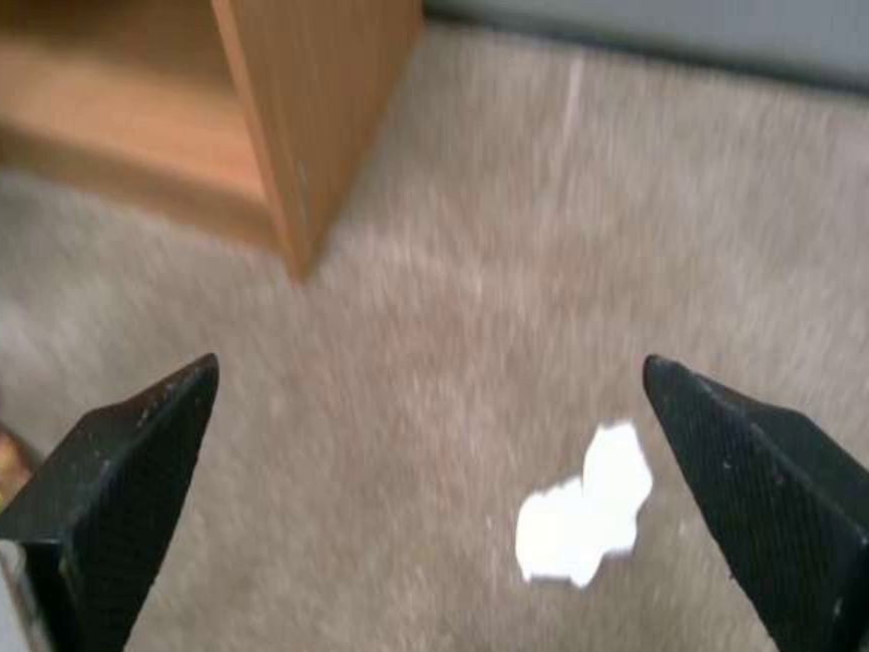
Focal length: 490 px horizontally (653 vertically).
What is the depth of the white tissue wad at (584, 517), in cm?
31.2
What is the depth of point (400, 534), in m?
0.33
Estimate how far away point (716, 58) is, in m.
0.52
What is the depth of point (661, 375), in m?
0.11
